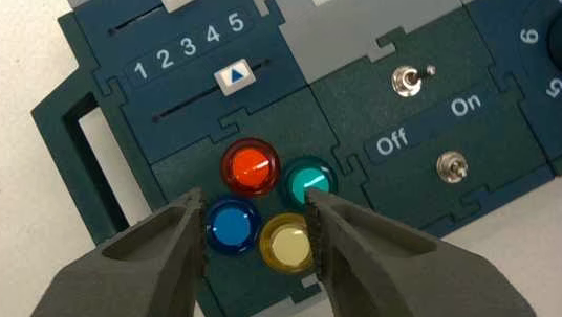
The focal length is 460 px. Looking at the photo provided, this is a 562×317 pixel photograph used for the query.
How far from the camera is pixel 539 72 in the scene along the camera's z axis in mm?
270

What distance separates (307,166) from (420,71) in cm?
8.4

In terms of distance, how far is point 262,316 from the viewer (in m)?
0.259

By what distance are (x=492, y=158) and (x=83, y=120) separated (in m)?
0.265

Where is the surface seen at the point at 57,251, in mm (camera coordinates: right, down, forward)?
(-169, 71, 330)

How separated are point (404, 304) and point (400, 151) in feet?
0.621

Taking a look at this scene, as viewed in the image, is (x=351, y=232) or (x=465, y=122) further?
(x=465, y=122)

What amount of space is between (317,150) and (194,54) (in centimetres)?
8.7

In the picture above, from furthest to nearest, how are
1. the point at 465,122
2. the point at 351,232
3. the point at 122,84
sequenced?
the point at 465,122
the point at 122,84
the point at 351,232

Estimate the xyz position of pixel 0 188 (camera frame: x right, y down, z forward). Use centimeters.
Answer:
(-21.3, 2.4, 32.4)

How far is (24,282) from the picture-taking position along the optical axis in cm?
32.8

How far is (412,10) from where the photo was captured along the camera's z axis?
0.262 metres

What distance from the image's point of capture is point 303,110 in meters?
0.256

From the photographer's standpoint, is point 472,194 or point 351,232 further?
point 472,194

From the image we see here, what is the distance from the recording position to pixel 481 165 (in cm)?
26.8

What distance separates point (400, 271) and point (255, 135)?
175 mm

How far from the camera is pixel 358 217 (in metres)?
0.116

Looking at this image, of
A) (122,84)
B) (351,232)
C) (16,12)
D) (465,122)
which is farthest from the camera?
(16,12)

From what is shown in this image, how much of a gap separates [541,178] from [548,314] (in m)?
0.137

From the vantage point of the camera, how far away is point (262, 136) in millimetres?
254

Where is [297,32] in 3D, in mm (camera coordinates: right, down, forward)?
(9, -71, 255)

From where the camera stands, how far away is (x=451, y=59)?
26.4 cm

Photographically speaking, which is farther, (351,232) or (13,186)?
(13,186)
